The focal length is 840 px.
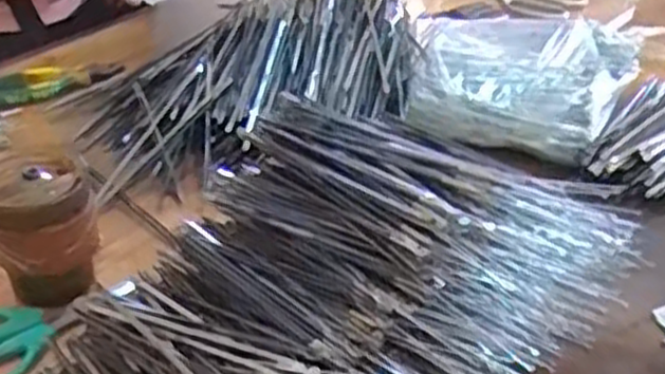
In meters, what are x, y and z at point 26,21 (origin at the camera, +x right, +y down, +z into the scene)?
(-0.414, -0.224, 1.120)

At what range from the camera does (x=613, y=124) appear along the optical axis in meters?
0.81

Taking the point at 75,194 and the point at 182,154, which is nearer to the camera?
the point at 75,194

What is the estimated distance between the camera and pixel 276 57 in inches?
33.26

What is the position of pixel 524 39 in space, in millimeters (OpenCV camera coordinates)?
(196, -151, 886)

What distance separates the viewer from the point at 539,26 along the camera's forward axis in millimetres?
906

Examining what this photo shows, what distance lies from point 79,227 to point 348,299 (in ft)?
0.69

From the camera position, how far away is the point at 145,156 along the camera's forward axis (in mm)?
782

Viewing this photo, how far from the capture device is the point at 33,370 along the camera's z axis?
581 millimetres

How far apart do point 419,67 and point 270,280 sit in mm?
361

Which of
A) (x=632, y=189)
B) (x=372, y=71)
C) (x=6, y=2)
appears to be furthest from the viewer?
(x=6, y=2)

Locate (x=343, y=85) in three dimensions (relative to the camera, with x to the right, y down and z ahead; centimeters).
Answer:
(0.9, -10.0, 83.7)

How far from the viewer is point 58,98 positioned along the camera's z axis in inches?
35.35

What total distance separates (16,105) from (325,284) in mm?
489

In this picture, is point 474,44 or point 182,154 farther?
point 474,44

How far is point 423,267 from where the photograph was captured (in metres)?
0.53

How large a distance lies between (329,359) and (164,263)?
0.542 ft

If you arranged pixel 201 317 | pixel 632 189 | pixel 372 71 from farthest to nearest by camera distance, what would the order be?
pixel 372 71, pixel 632 189, pixel 201 317

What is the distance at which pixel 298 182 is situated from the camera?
1.920 feet

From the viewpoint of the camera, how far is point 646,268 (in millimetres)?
693

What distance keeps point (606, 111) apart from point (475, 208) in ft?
1.08

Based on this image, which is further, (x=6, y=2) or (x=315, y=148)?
(x=6, y=2)

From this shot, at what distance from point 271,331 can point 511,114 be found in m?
0.38
